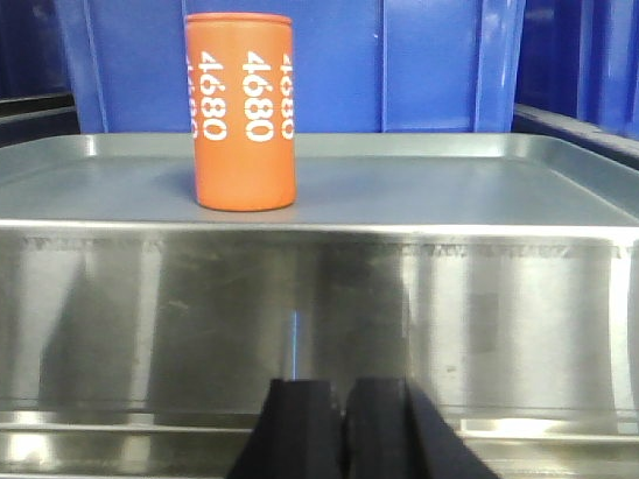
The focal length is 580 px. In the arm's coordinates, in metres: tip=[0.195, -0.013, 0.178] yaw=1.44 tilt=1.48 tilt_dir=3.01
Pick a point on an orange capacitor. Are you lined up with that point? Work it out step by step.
Orange capacitor: at (240, 110)
Spot straight below the gripper: (337, 403)
Error right in the picture ≈ -0.038 m
Error up in the picture ≈ 0.151 m
Picture right, in the arm's axes = (cos(yaw), sin(yaw)) = (cos(1.44), sin(1.44)) = (0.130, 0.991)
Picture up, in the arm's axes = (-sin(yaw), cos(yaw)) = (-0.991, 0.130)
Move = error right × picture right + error up × picture up = -0.038 × (0.130, 0.991) + 0.151 × (-0.991, 0.130) = (-0.155, -0.018) m
New position = tip + move = (0.195, -0.013) + (-0.155, -0.018) = (0.040, -0.031) m
Length of the move = √((-0.155)² + (-0.018)²) = 0.156 m
Lined up (within 0.02 m)? 0.156 ≥ 0.02, so no
